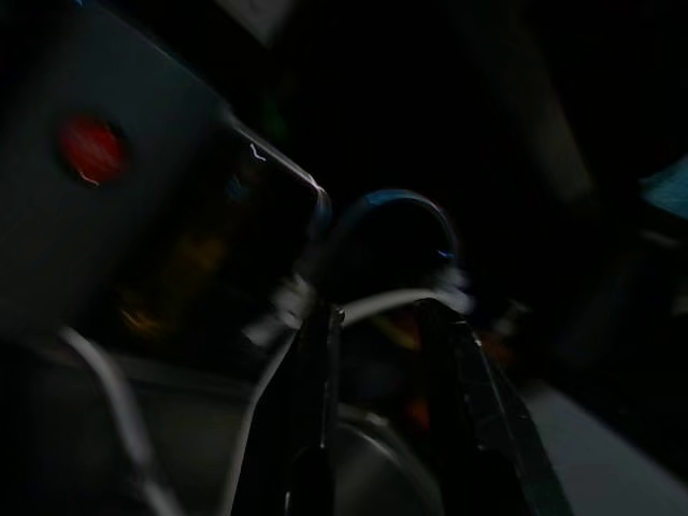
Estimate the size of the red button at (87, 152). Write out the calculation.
Actual size ≈ 3.5 cm
Endpoints: (72, 166), (112, 130)
Size in the image = sqrt((112 - 72)^2 + (166 - 130)^2) = 54 px
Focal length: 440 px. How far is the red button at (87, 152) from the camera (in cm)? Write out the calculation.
Depth = focal length * actual size / size in the image = 440 * 3.5 / 54 = 28.5 cm
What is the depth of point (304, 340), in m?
0.09
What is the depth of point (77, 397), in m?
0.39
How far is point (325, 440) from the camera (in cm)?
6.8
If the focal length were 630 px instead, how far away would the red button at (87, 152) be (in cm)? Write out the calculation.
Depth = focal length * actual size / size in the image = 630 * 3.5 / 54 = 40.8 cm
